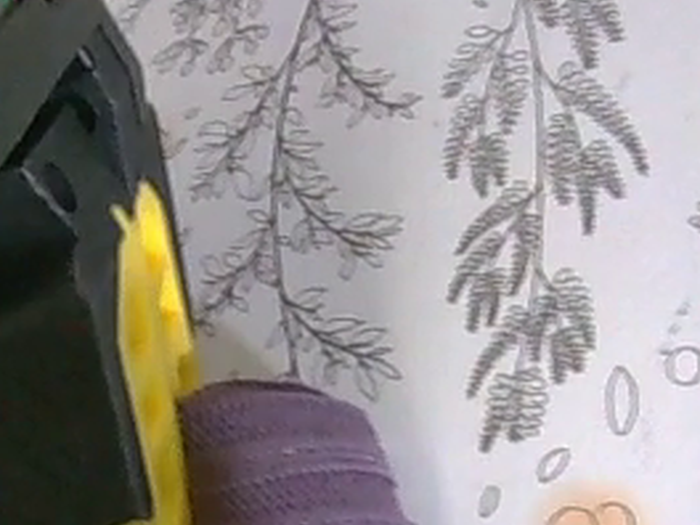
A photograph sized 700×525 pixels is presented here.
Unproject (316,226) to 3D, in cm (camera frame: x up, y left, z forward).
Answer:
(0.7, 0.7, 21.0)

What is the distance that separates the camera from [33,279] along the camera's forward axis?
110 mm

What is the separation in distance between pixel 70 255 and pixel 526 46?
0.123 m

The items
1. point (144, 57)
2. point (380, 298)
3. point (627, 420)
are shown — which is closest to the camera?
point (627, 420)

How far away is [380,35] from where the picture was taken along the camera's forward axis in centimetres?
22.5

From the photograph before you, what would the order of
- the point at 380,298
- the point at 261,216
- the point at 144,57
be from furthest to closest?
the point at 144,57 > the point at 261,216 > the point at 380,298

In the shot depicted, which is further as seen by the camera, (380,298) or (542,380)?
(380,298)

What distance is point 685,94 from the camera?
18.9 cm

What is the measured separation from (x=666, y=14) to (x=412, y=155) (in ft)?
0.170

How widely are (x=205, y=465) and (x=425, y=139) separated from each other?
8.9 centimetres

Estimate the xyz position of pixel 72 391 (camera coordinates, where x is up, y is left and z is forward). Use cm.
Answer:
(-1.4, 3.1, 11.4)

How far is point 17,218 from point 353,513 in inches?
2.63

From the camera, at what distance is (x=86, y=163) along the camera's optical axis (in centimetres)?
12.1

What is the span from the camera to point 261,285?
0.210 m

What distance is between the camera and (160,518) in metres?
0.127

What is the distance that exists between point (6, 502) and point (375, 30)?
0.139m

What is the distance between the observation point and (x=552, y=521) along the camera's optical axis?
0.166 metres

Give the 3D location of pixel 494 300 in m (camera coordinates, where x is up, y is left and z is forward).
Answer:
(-0.007, -0.025, 0.187)

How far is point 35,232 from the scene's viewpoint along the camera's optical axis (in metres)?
0.111

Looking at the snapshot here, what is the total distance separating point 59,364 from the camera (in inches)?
4.40

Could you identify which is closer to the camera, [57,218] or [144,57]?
[57,218]

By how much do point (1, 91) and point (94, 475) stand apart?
4.7 centimetres

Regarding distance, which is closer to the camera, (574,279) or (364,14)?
(574,279)
